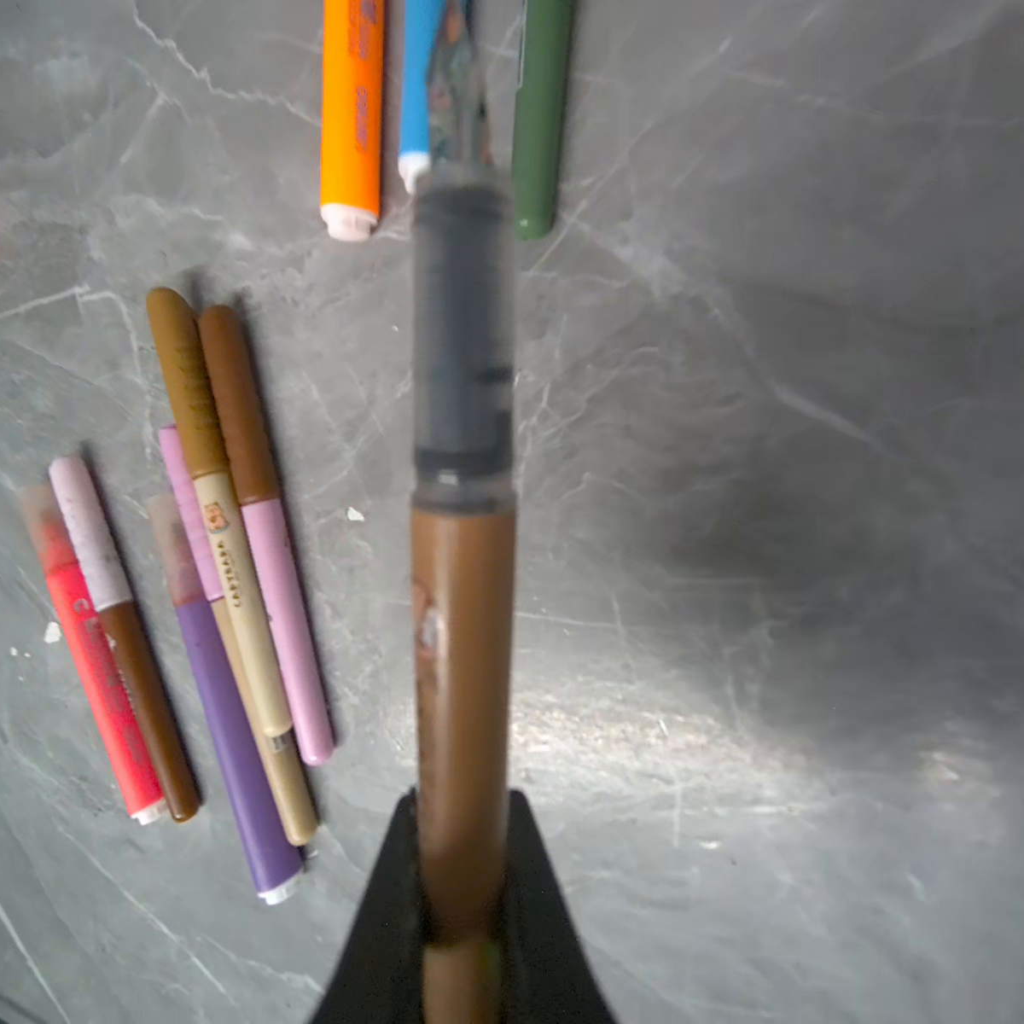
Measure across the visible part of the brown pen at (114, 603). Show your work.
Physical size: about 13.8 cm
Edge pixels: (63, 457), (190, 817)
Size in pixels = sqrt((190 - 63)^2 + (817 - 457)^2) = 382 px
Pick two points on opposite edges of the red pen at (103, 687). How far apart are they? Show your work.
Physical size: about 13.4 cm
Edge pixels: (31, 486), (152, 821)
Size in pixels = sqrt((152 - 31)^2 + (821 - 486)^2) = 356 px
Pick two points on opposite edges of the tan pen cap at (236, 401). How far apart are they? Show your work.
Physical size: about 5.8 cm
Edge pixels: (215, 307), (260, 501)
Size in pixels = sqrt((260 - 215)^2 + (501 - 307)^2) = 199 px
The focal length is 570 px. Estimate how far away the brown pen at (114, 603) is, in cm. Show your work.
Depth = focal length * physical size / size in pixels = 570 * 13.8 / 382 = 20.6 cm
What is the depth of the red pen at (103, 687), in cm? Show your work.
Depth = focal length * physical size / size in pixels = 570 * 13.4 / 356 = 21.5 cm
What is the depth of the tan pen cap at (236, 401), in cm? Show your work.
Depth = focal length * physical size / size in pixels = 570 * 5.8 / 199 = 16.6 cm
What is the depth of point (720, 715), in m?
0.134
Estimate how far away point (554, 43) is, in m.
0.132
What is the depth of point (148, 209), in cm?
20.4
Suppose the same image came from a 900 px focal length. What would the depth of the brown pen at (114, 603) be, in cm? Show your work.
Depth = focal length * physical size / size in pixels = 900 * 13.8 / 382 = 32.5 cm
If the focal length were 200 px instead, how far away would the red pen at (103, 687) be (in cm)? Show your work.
Depth = focal length * physical size / size in pixels = 200 * 13.4 / 356 = 7.5 cm
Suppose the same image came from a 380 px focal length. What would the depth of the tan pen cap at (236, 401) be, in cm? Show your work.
Depth = focal length * physical size / size in pixels = 380 * 5.8 / 199 = 11.1 cm
